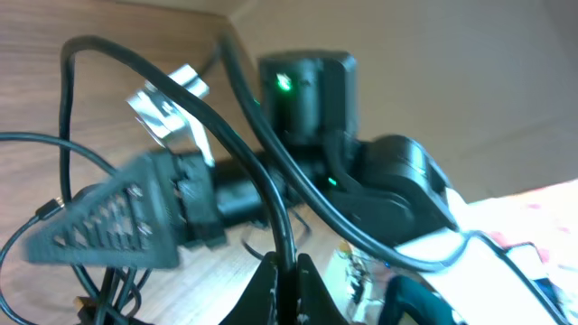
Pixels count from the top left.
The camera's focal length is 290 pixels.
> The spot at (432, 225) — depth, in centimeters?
19.9 cm
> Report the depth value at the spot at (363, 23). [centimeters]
70.7 cm
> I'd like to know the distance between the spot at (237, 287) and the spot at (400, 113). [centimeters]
56.7 cm
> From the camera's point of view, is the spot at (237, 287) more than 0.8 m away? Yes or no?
No
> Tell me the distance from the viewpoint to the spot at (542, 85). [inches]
23.9 in
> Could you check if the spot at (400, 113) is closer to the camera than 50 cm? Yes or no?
No
